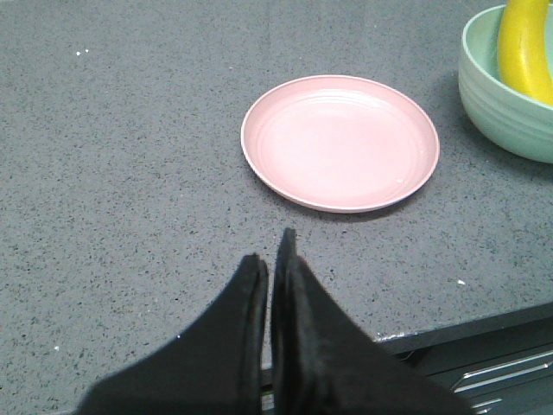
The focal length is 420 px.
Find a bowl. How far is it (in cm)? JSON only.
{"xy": [517, 121], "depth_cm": 37.1}
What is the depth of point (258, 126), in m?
0.456
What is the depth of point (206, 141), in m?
0.461
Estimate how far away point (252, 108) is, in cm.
45.4
